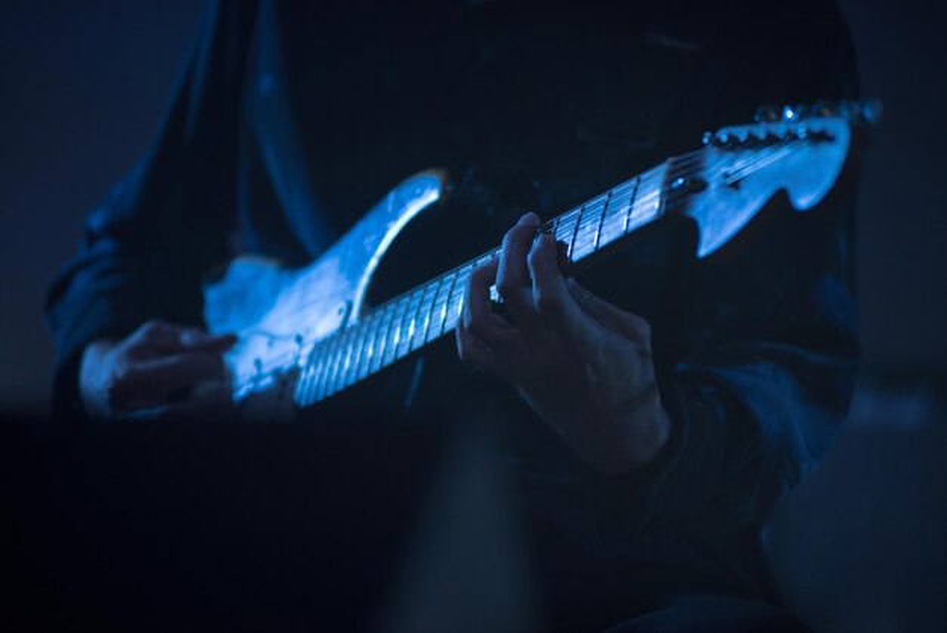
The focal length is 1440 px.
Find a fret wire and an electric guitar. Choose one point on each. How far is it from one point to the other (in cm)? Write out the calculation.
Fret wire: pixel (383, 338), depth: about 121.0 cm
Electric guitar: pixel (363, 343), depth: about 122.9 cm
Difference in the image plane: about 1.8 cm
Depth difference = 122.9 - 121.0 = 1.9 cm
Distance = sqrt(difference in the image plane^2 + depth difference^2) = sqrt(1.8^2 + 1.9^2) = 2.6 cm
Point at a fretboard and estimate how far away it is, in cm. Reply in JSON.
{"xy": [450, 289], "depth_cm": 116.8}
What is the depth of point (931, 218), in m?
1.43
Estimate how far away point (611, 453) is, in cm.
107.5
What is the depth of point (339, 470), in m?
1.06
